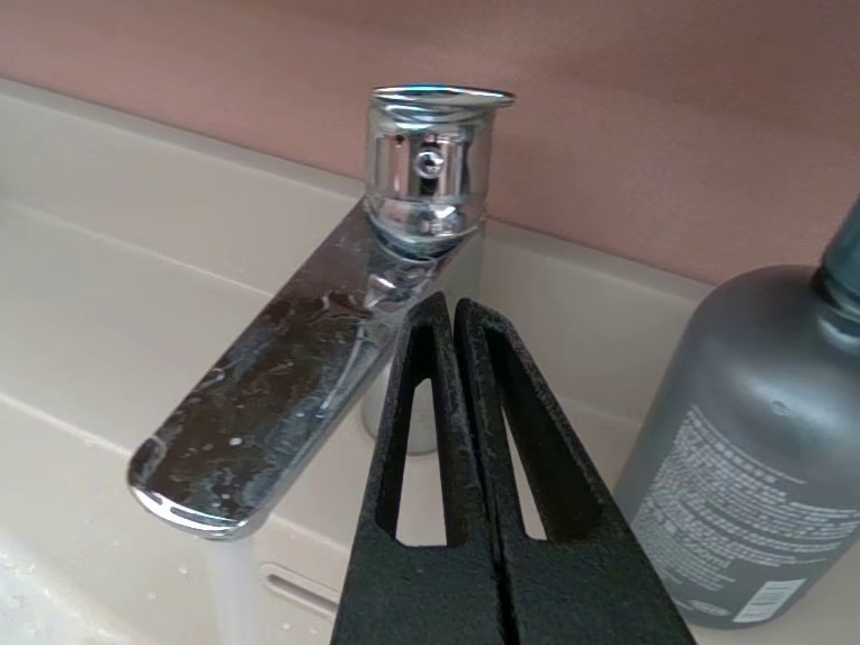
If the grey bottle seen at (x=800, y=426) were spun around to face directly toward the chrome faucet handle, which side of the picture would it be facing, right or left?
left

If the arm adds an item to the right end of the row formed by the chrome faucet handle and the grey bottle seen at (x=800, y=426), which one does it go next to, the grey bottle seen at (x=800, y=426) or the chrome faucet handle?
the grey bottle

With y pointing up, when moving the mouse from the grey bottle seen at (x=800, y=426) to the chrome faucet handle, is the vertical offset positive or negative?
positive

